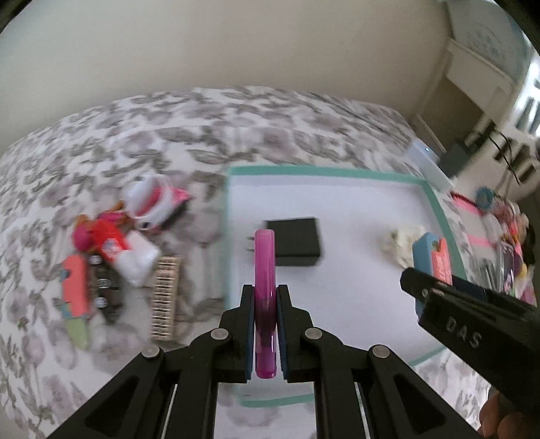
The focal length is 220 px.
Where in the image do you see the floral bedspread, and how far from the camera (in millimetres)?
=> [191, 131], 295 millimetres
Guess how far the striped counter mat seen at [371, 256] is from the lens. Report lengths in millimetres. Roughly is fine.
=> The camera can't see the striped counter mat from here.
